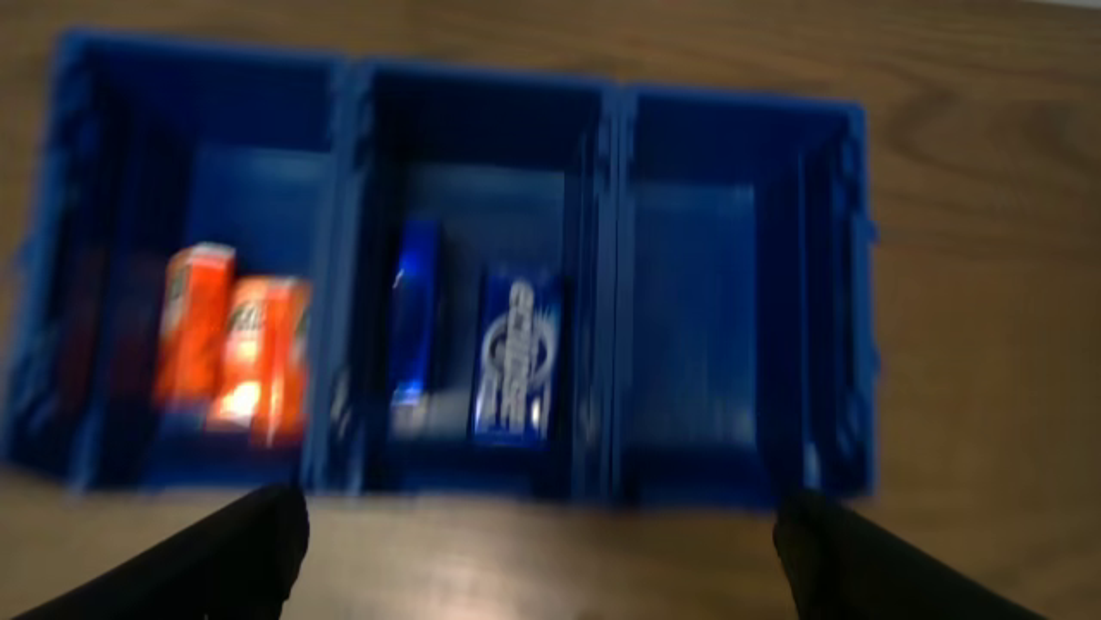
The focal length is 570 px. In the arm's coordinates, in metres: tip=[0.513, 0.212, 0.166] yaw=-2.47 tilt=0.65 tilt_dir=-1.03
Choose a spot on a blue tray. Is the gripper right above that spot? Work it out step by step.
Blue tray: at (467, 74)
Where the gripper would land: (516, 433)
Offset right in the picture: about -0.025 m
Offset up in the picture: about 0.134 m
Picture right, in the arm's axes = (cos(yaw), sin(yaw)) = (cos(-2.47), sin(-2.47)) = (-0.783, -0.622)
Picture up, in the arm's axes = (-sin(yaw), cos(yaw)) = (0.622, -0.783)
Move = offset right * picture right + offset up * picture up = -0.025 * (-0.783, -0.622) + 0.134 * (0.622, -0.783) = (0.103, -0.089) m
Target = tip + move = (0.513, 0.212) + (0.103, -0.089) = (0.616, 0.123) m
Distance to move = sqrt(0.103^2 + (-0.089)^2) = 0.136 m
Lined up (within 0.02 m)? 0.136 >= 0.02, so no
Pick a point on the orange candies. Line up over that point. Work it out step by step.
Orange candies: at (238, 336)
Where the gripper would land: (516, 433)
Offset right in the picture: about -0.121 m
Offset up in the picture: about 0.037 m
Picture right, in the arm's axes = (cos(yaw), sin(yaw)) = (cos(-2.47), sin(-2.47)) = (-0.783, -0.622)
Picture up, in the arm's axes = (-sin(yaw), cos(yaw)) = (0.622, -0.783)
Move = offset right * picture right + offset up * picture up = -0.121 * (-0.783, -0.622) + 0.037 * (0.622, -0.783) = (0.118, 0.046) m
Target = tip + move = (0.513, 0.212) + (0.118, 0.046) = (0.631, 0.258) m
Distance to move = sqrt(0.118^2 + 0.046^2) = 0.127 m
Lined up before moving (within 0.02 m)? 0.127 >= 0.02, so no
